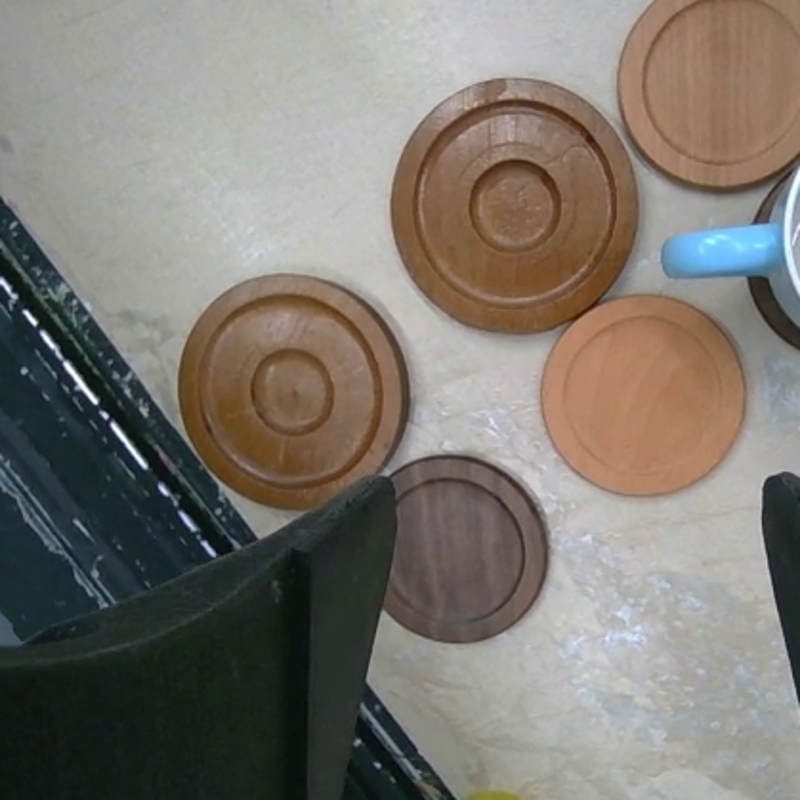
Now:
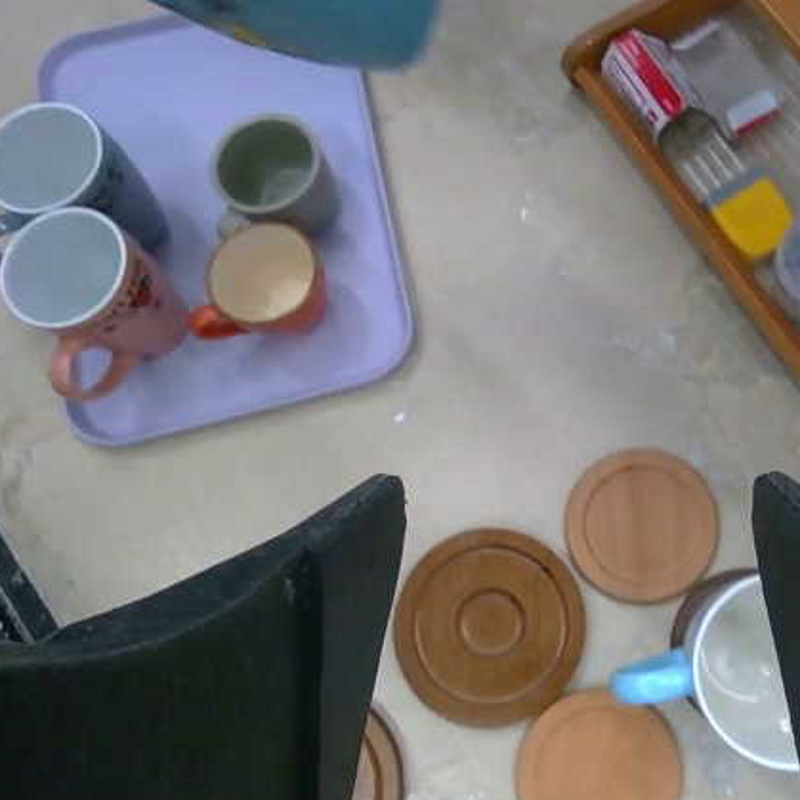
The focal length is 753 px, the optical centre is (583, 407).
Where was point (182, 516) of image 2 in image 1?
[124, 60]
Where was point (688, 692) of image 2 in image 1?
[772, 260]
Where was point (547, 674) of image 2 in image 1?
[584, 274]
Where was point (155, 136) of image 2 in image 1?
out of view
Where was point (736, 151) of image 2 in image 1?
out of view
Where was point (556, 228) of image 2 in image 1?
out of view
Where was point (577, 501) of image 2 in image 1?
[637, 45]
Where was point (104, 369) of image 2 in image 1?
out of view
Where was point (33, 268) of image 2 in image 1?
out of view
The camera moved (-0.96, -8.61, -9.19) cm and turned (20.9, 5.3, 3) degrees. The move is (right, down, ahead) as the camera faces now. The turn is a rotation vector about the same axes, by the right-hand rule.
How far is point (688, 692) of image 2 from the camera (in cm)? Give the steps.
Match in image 1: (772, 260)
Lens distortion: small
Corrected for the turn = (772, 260) rotated by (-20.9, -5.3, -3) degrees = (697, 530)
Disparity in y = 530 - 692 = -162 px
Pixels from centre = 530 - 407 = 123 px
Depth = (focal length · move down - pixels from centre · move ahead) / disparity = (753 · (-8.61) - 123 · (-9.19)) / (-162) = (-6483.33 - (-1130.37)) / (-162) = -5352.96 / (-162) = 33.0 cm
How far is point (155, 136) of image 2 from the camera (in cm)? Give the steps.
Match in image 1: out of view, so can't triangulate
Estimated depth ≈ 51.4 cm
